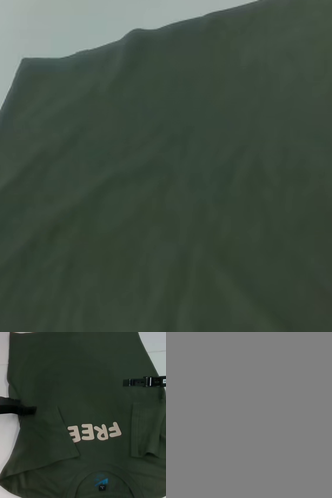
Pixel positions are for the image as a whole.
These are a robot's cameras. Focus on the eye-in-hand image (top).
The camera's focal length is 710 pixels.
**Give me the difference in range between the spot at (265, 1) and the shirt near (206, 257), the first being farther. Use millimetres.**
Roughly 159 mm.

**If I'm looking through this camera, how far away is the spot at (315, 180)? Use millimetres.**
Roughly 394 mm.

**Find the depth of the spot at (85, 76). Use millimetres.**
Roughly 601 mm.

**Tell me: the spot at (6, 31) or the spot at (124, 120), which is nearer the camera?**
The spot at (124, 120).

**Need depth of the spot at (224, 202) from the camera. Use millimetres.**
Roughly 416 mm.

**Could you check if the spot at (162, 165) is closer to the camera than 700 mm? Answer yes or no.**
Yes.

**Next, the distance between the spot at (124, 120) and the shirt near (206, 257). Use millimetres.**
Roughly 168 mm.

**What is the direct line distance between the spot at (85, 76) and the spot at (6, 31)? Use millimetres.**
Roughly 232 mm.

